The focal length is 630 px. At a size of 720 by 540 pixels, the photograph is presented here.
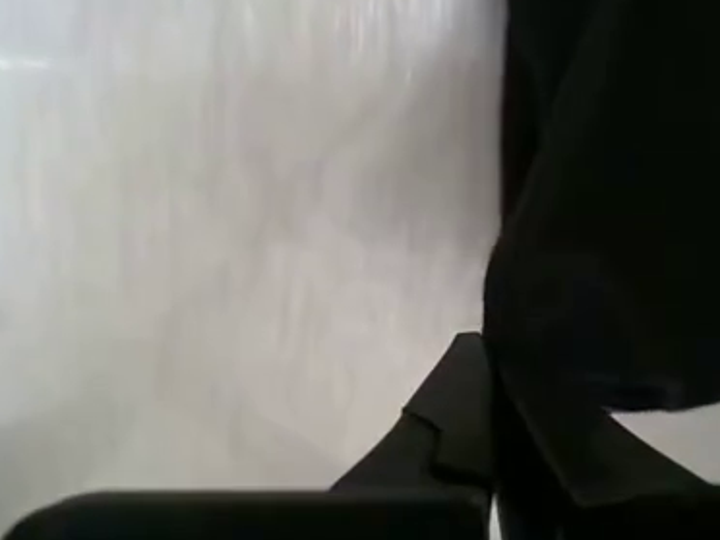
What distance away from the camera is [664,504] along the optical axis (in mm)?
44

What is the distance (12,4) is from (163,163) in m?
0.06

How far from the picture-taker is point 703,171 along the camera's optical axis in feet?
0.58

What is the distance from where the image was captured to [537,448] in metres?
0.07

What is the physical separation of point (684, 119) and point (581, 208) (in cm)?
3.9

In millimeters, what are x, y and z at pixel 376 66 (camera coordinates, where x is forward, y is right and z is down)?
(182, 5, -60)

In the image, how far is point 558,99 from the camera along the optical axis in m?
0.17

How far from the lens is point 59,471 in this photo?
22.0 cm

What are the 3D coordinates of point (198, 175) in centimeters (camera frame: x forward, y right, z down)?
(19.1, -4.8, -2.8)

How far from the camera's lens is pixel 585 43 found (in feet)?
0.55

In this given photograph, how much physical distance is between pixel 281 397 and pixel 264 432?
0.56 inches

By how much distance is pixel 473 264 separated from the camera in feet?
0.65

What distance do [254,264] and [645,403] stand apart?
0.436 ft

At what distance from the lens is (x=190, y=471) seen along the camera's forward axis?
219 millimetres

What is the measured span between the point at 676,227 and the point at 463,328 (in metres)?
0.07

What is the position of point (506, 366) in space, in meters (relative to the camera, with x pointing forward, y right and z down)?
(0.089, 0.021, 0.014)

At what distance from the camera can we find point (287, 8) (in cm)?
17.9

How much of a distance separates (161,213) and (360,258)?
0.06 meters
